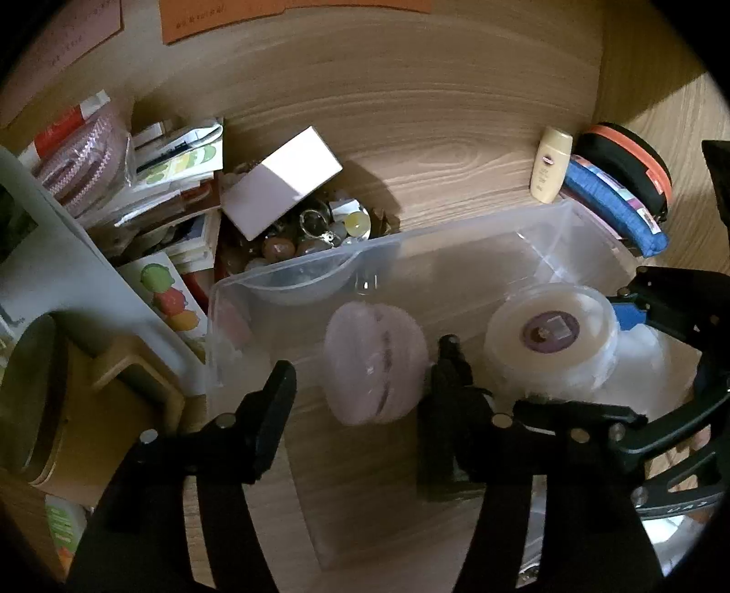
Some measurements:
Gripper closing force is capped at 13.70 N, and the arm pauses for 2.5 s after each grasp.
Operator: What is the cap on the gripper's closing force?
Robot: 13.70 N
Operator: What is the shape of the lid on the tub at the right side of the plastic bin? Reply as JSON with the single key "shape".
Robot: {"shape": "round"}
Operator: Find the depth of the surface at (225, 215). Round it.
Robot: Somewhere near 15 centimetres.
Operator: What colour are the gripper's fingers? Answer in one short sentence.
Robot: The gripper's fingers are black.
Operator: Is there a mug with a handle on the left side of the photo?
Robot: Yes, there is.
